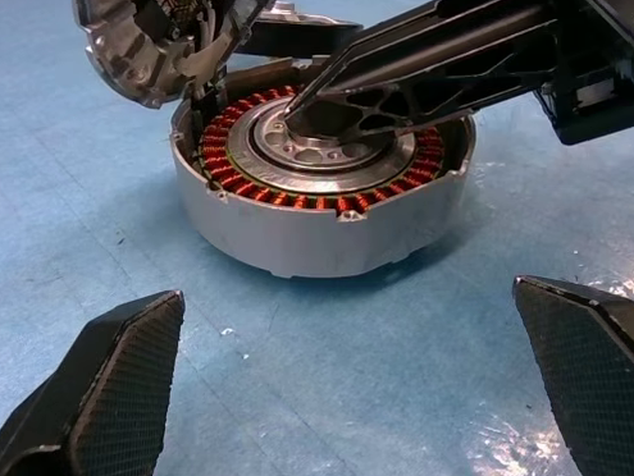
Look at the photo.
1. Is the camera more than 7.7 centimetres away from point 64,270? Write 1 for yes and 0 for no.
1
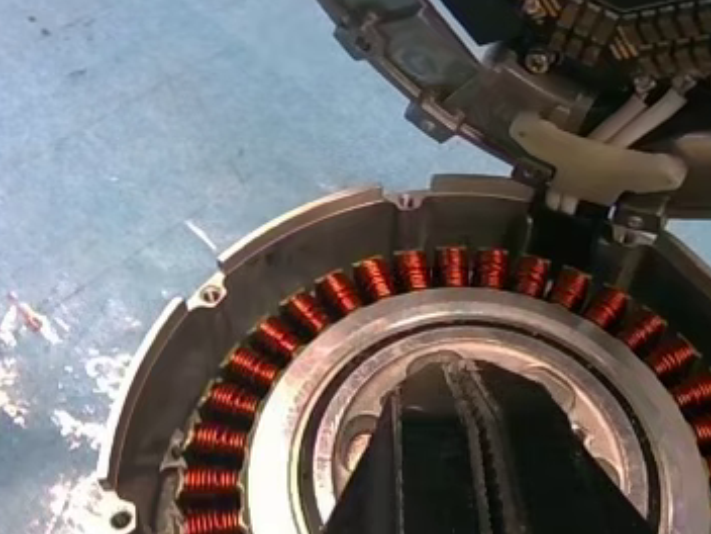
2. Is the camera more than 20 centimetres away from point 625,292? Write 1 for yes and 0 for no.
0
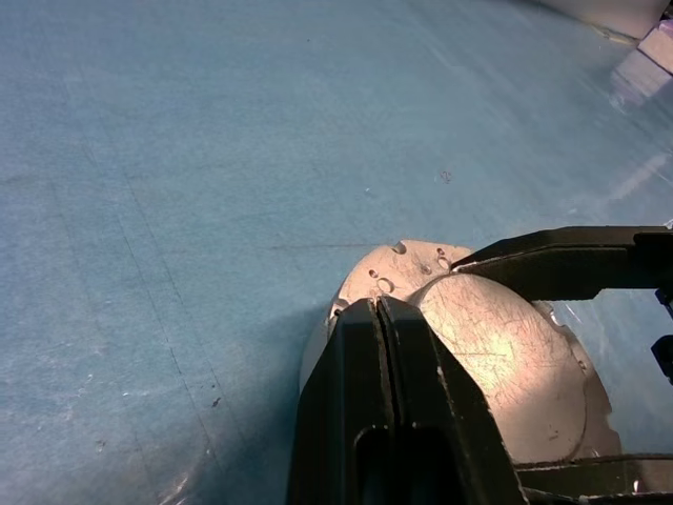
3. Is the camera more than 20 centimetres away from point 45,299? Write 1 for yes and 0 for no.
0
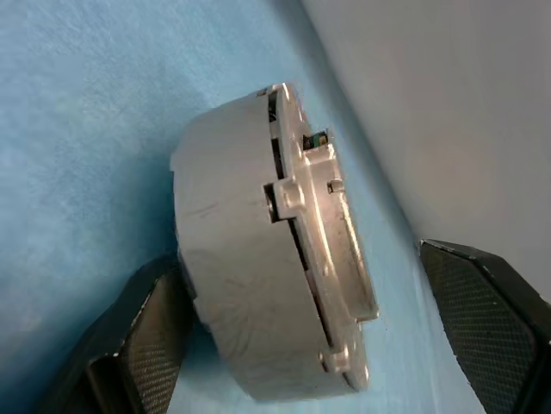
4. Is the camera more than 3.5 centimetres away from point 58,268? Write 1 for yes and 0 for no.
1
